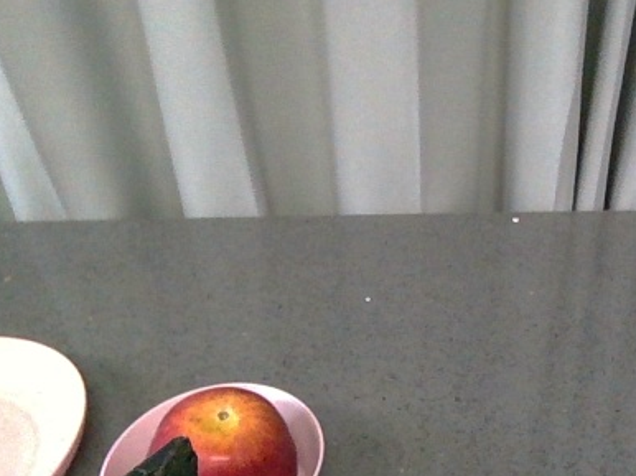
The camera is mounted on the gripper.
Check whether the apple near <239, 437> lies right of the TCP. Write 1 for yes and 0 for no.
0

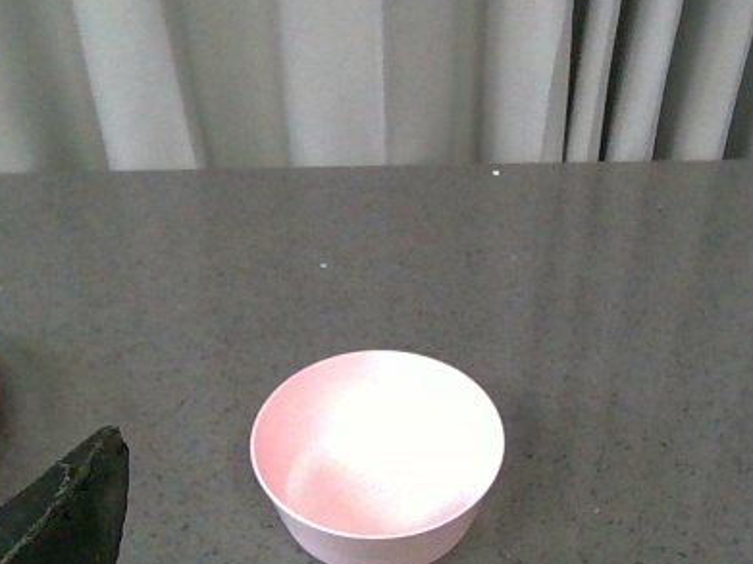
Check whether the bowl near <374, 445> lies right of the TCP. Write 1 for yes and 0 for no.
0

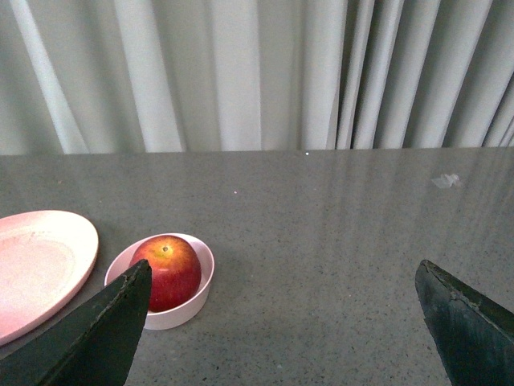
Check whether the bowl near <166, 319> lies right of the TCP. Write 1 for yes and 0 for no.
0

